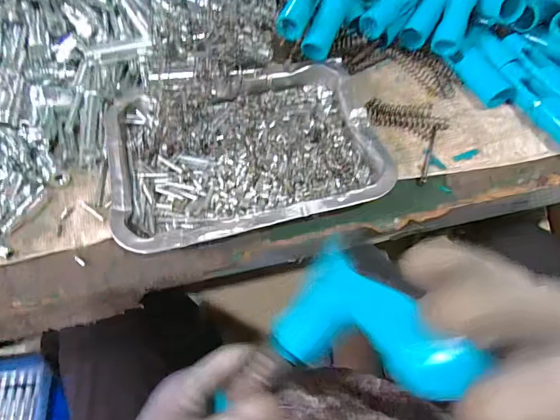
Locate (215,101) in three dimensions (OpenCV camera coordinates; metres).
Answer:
(-0.068, -0.114, 0.406)

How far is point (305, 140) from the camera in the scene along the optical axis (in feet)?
1.300

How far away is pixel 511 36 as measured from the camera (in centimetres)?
44.9

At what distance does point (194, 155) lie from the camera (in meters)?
0.378

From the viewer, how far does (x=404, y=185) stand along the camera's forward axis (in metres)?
0.380

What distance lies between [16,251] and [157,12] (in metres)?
0.302

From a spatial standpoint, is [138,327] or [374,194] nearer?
[374,194]

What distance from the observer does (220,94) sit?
1.337 ft

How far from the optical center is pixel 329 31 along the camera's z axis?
0.417m

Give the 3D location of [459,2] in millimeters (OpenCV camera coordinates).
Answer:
(197, -228, 434)

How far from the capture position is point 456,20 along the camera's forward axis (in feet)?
1.423

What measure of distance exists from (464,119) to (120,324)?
456 millimetres

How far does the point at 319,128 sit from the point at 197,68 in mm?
142

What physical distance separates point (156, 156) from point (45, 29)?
0.199 meters

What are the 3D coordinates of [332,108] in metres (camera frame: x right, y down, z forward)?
(0.056, -0.109, 0.418)

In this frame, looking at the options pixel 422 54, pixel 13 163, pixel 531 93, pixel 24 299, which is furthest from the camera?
pixel 422 54

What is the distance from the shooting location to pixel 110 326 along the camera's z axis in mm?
438

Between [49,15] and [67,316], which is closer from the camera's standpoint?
[67,316]

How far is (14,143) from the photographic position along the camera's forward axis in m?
0.364

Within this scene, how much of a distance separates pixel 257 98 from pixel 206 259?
18.7 centimetres

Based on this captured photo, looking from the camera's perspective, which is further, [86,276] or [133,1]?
[133,1]

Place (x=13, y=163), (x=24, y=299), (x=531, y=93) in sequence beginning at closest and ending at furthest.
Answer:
(x=24, y=299) < (x=13, y=163) < (x=531, y=93)

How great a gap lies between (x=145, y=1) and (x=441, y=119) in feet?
1.194
